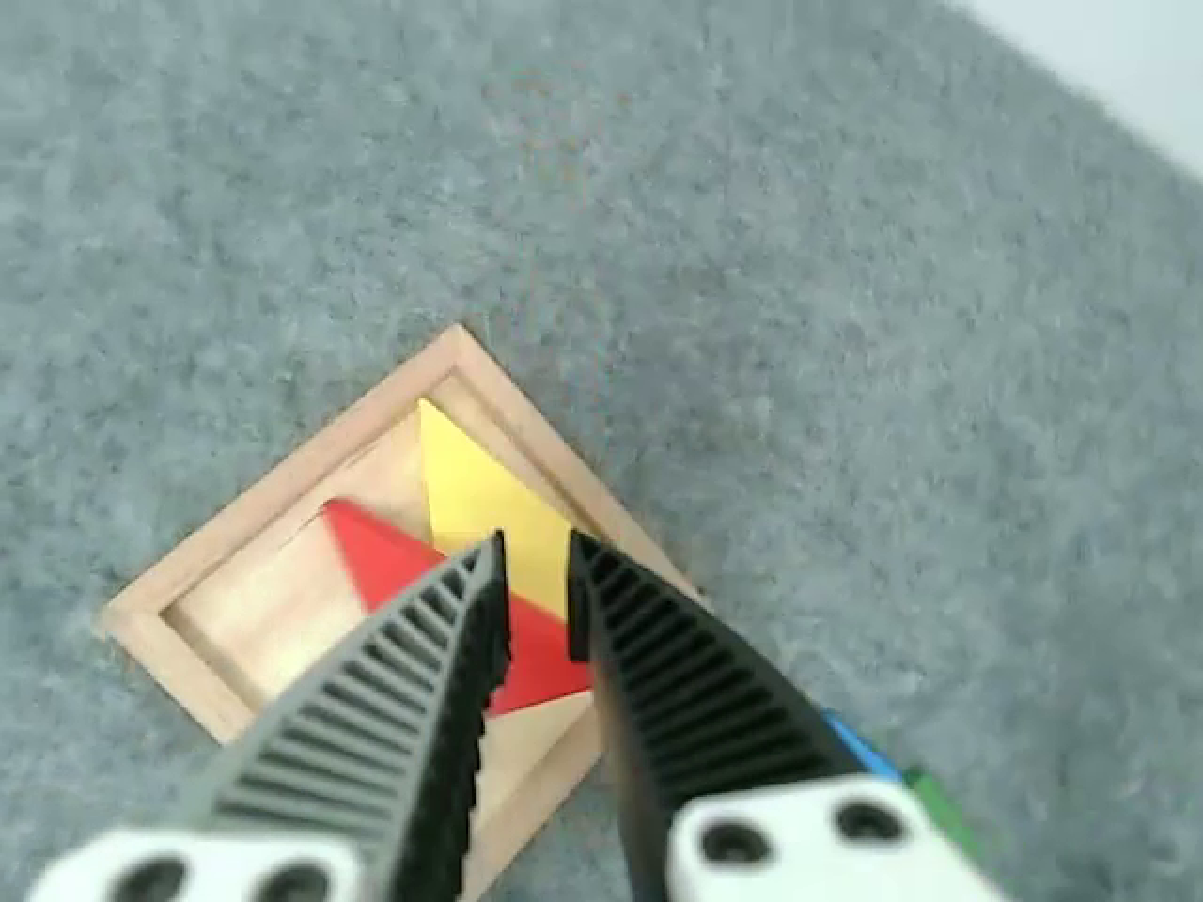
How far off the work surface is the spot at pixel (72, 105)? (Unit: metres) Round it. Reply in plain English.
Measured up from the work surface, the spot at pixel (72, 105) is at 0.00 m.
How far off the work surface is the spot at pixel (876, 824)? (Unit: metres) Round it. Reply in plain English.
Measured up from the work surface, the spot at pixel (876, 824) is at 0.17 m.
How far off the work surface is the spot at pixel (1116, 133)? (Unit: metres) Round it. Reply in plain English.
The spot at pixel (1116, 133) is 0.00 m above the work surface.
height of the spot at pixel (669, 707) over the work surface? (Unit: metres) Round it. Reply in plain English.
Measured up from the work surface, the spot at pixel (669, 707) is at 0.15 m.
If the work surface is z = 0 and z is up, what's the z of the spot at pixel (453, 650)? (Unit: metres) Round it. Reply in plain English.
The spot at pixel (453, 650) is 0.13 m above the work surface.
